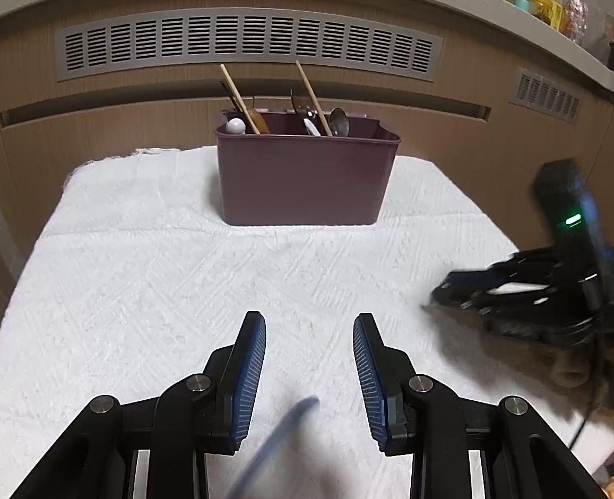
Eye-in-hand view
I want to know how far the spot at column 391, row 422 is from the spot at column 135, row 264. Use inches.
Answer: 11.2
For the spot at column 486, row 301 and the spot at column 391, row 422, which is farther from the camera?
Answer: spot at column 486, row 301
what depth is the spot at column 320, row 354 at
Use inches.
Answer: 9.4
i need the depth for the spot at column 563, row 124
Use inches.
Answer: 22.3
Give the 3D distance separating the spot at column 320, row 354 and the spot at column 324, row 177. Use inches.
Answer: 6.9
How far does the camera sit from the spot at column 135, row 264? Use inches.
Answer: 11.1
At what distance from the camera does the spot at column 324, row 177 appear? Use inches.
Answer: 12.7
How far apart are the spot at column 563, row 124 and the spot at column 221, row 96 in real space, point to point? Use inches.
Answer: 30.2
